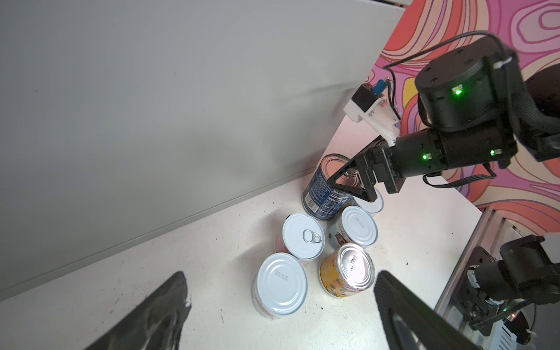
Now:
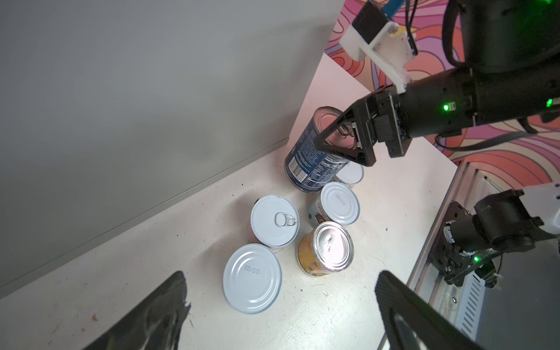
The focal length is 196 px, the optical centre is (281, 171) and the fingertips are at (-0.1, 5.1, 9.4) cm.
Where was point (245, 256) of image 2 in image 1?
[277, 263]
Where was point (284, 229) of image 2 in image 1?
[311, 245]
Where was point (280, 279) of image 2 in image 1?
[306, 288]
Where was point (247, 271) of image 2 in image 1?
[277, 276]
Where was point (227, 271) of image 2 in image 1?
[261, 273]
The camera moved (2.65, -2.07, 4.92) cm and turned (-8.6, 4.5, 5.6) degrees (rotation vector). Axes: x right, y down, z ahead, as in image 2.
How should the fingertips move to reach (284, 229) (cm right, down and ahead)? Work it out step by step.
Match in image 1: (311, 245)
Lens distortion: small, but non-square pixels can throw off triangulation
Depth by eye: about 28.9 cm
Right of the camera: about 0.4 cm
Down from the camera: about 8.0 cm
Offset = (right, down, depth) - fingertips = (0.4, 8.0, 28.9) - (-0.1, 5.1, 9.4) = (0.5, 2.9, 19.5) cm
Would closing now pinch that exact spot? no
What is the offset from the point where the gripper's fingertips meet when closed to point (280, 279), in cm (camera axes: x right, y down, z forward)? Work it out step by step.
Match in image 1: (306, 288)
Lens distortion: small
With the camera's turn undone = (306, 288) rotated by (8.6, -4.5, -5.6) degrees = (298, 248)
Parallax in y = 248 - 279 = -31 px
Pixels from centre = 248 - 171 = 77 px
Depth = (focal length * move down - pixels from centre * move ahead) / parallax = (196 * (-2.07) - 77 * 4.92) / (-31) = (-405.72 - 378.84) / (-31) = -784.56 / (-31) = 25.3 cm
Right of the camera: about -0.2 cm
Down from the camera: about 13.1 cm
Offset = (right, down, depth) - fingertips = (-0.2, 13.1, 25.3) - (-0.1, 5.1, 9.4) = (-0.1, 8.0, 15.9) cm
Would closing now pinch that exact spot? no
